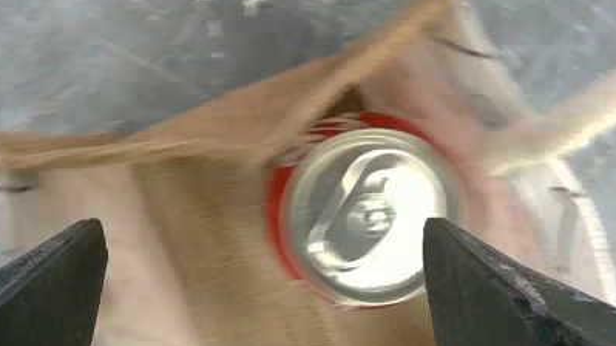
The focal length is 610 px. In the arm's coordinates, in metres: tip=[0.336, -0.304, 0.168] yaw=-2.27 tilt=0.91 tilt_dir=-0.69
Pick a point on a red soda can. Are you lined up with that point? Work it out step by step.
Red soda can: at (369, 215)
Spot straight below the gripper: (263, 221)
Offset right in the image ≈ 0.032 m
Offset up in the image ≈ 0.001 m
Image right, in the arm's axes = (cos(yaw), sin(yaw)) = (cos(-2.27), sin(-2.27)) = (-0.644, -0.765)
Image up, in the arm's axes = (-sin(yaw), cos(yaw)) = (0.765, -0.644)
Move = offset right × image right + offset up × image up = 0.032 × (-0.644, -0.765) + 0.001 × (0.765, -0.644) = (-0.020, -0.025) m
Goal = tip + move = (0.336, -0.304) + (-0.020, -0.025) = (0.316, -0.329) m
Length of the move = √((-0.020)² + (-0.025)²) = 0.032 m
Lined up (within 0.02 m)? 0.032 ≥ 0.02, so no
